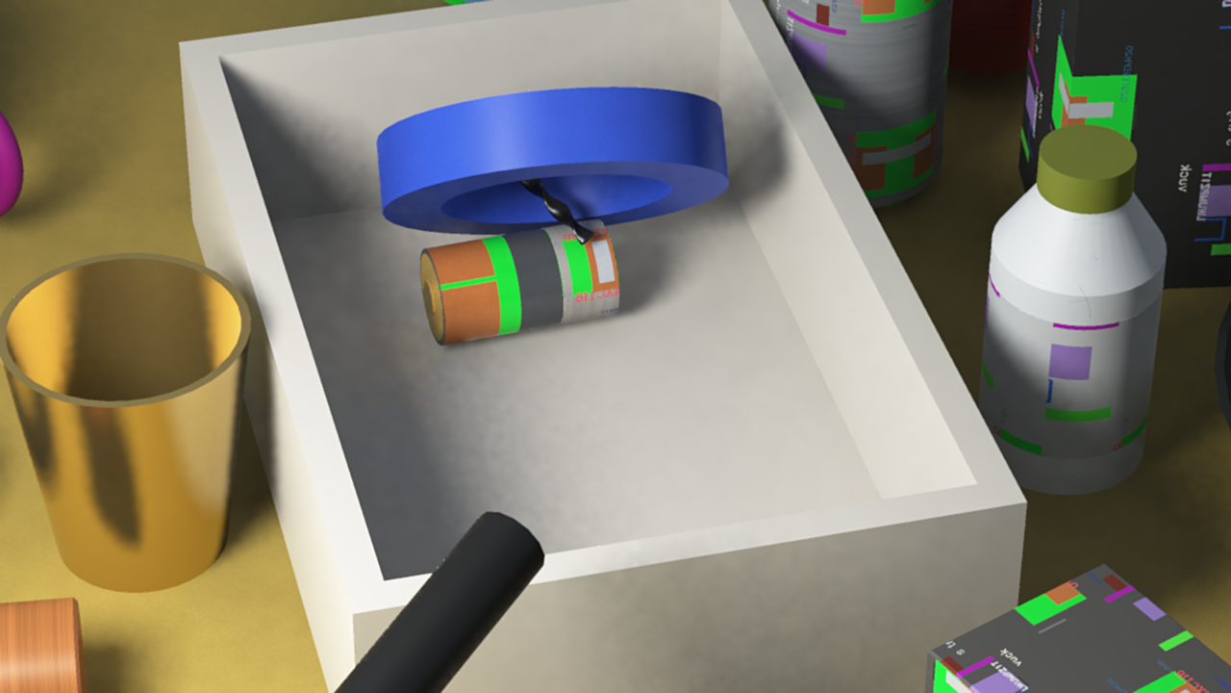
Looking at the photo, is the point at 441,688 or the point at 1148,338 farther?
the point at 1148,338

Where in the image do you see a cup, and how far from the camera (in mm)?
[138, 457], 1157 mm

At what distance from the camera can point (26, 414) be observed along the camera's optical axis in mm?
1162

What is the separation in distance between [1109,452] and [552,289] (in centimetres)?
19.3

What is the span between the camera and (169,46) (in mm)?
1444

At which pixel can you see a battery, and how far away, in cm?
[518, 282], 128.0 cm

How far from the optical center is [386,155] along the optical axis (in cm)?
124.7

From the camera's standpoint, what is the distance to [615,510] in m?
1.229

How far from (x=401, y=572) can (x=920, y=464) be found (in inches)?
6.52

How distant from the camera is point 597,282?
1.287 m

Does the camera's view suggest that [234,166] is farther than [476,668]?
Yes

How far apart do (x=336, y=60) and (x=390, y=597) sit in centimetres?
28.7

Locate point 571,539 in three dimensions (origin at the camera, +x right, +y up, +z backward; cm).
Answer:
(-1.4, -6.1, -121.7)

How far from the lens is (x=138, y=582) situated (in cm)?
119.7

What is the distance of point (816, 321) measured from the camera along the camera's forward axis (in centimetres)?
128.1

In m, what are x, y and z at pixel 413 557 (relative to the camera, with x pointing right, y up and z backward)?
(-0.064, -0.066, -1.210)

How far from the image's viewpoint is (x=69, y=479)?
1.169m

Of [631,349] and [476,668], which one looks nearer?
[476,668]

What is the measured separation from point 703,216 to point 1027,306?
18.5cm
